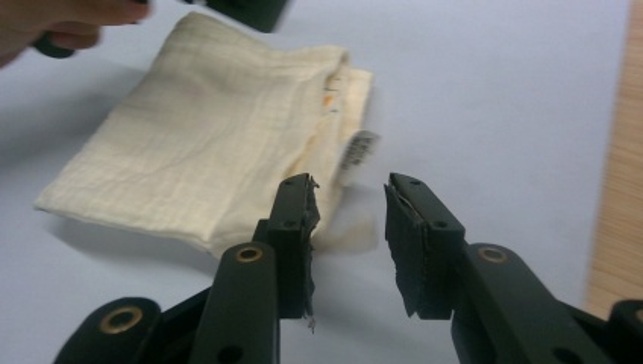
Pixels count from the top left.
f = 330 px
Which is nearer to the camera, would you say: the cloth at pixel (205, 144) or the point at (410, 217)?
The point at (410, 217)
I need the actual distance from the cloth at pixel (205, 144) to the point at (316, 70), not the on-screen one. Report lengths in centimeters. Round it.
Approx. 8 centimeters
Please determine whether the point at (446, 251) is closer to the camera than the point at (316, 70). (Y/N)
Y
Say the depth of the point at (602, 109). Report lengths in centimeters. Round it.
Approx. 19 centimeters
Is the point at (85, 62) at less than 11 centimeters from the camera? (Y/N)
N
